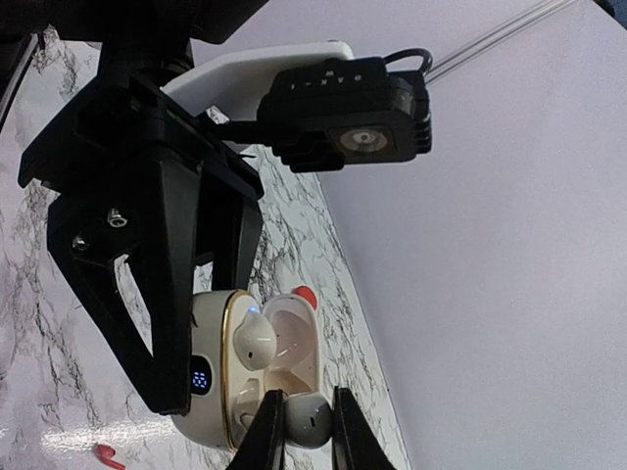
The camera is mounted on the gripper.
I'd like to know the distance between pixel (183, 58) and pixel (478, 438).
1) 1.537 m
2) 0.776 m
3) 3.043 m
2

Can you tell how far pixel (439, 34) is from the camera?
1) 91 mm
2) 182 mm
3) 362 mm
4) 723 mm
4

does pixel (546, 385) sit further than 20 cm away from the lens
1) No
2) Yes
2

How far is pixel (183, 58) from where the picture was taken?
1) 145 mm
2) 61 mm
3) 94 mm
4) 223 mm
1

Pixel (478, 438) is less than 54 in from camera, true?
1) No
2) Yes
2

